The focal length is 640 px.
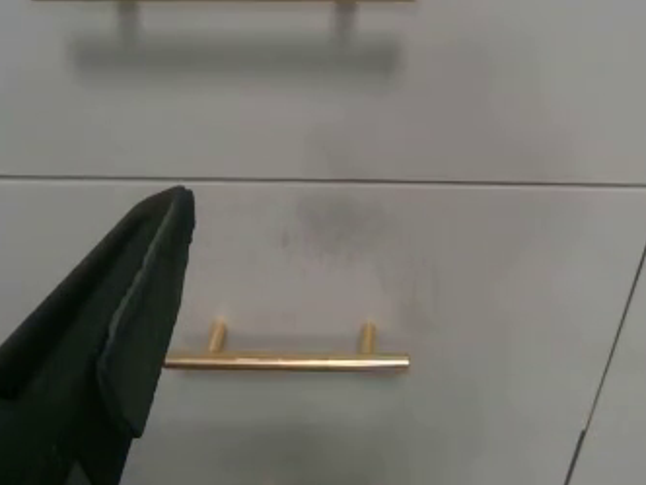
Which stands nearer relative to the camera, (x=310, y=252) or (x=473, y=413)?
(x=310, y=252)

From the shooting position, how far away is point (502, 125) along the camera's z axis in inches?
12.70

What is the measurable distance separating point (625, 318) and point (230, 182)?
28.1 centimetres

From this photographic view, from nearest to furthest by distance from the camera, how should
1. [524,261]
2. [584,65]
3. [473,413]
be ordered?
[584,65] < [524,261] < [473,413]

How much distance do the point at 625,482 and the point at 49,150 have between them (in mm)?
544

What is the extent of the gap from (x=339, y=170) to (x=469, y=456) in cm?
34.0

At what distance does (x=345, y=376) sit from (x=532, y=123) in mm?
248

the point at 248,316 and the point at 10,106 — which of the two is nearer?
the point at 10,106

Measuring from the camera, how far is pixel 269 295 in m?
0.422

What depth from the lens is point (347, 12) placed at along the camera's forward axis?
286 mm

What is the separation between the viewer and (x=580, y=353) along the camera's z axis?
45.3 centimetres

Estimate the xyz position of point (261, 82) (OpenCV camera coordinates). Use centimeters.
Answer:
(-2.9, -7.9, 31.4)

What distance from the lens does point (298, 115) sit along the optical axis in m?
0.326

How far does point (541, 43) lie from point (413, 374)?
273mm

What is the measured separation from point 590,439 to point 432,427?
5.51 inches

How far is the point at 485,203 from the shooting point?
14.12 inches

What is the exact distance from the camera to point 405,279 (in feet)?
1.331

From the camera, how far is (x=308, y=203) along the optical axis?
0.366 meters

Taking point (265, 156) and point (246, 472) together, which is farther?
point (246, 472)

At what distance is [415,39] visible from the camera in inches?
11.54

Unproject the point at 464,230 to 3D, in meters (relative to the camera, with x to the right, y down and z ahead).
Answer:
(0.085, -0.007, 0.374)

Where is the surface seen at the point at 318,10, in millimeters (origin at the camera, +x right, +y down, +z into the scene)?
(-1, -105, 287)

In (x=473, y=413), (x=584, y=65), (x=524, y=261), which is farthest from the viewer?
(x=473, y=413)
